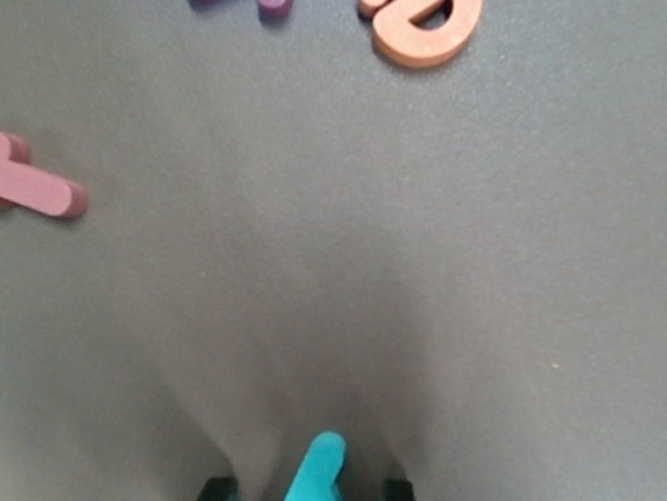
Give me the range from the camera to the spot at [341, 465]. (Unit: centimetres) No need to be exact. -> It's 15cm away.
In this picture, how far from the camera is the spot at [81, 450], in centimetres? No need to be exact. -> Around 16cm.
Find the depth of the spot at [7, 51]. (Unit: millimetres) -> 155mm, roughly.
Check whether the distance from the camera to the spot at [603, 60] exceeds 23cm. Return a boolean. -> False
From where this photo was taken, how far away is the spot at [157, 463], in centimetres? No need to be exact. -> 16cm from the camera.
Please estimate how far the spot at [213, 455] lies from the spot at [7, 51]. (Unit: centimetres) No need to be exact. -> Roughly 11cm in a straight line.
